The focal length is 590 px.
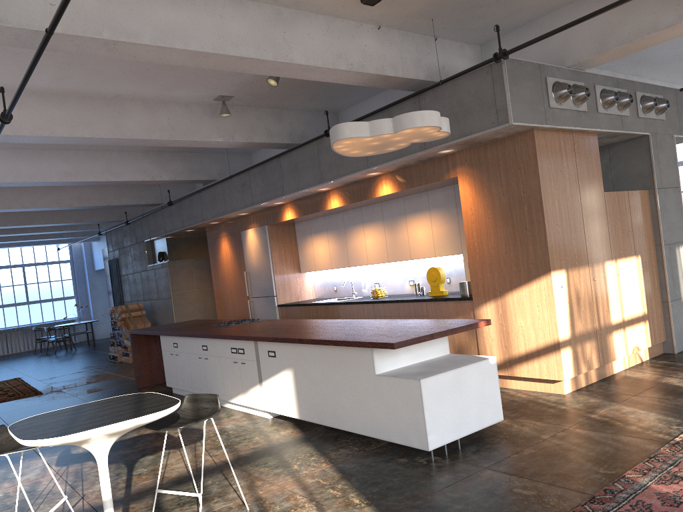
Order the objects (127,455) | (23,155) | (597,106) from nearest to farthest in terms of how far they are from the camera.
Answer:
(127,455) < (597,106) < (23,155)

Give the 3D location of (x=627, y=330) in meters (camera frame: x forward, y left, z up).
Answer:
(6.76, -2.99, -0.70)

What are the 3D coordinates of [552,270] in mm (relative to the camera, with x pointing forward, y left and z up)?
(5942, -1871, -14)

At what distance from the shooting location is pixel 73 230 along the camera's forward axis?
53.9 feet

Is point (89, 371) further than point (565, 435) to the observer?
Yes

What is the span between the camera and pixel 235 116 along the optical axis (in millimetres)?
8180

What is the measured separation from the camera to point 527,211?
6068 millimetres

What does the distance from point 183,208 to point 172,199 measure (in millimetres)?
1860

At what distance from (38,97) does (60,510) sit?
4554 mm

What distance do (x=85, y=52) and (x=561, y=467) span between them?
468 cm

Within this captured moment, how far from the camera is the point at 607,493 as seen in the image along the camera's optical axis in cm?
361

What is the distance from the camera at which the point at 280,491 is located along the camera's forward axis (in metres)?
4.36

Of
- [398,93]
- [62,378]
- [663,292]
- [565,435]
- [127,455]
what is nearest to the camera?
[565,435]

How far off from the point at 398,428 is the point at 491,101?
10.5ft

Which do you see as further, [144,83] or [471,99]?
[144,83]

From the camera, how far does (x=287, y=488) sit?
4397 mm

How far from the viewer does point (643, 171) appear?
7.32 meters

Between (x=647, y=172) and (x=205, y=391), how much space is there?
20.5 ft

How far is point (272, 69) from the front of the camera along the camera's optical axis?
214 inches

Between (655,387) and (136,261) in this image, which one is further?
(136,261)

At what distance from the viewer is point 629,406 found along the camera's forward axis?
5.35 metres

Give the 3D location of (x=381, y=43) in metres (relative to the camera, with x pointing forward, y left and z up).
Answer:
(6.03, -0.15, 2.31)

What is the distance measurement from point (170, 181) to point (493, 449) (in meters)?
8.01
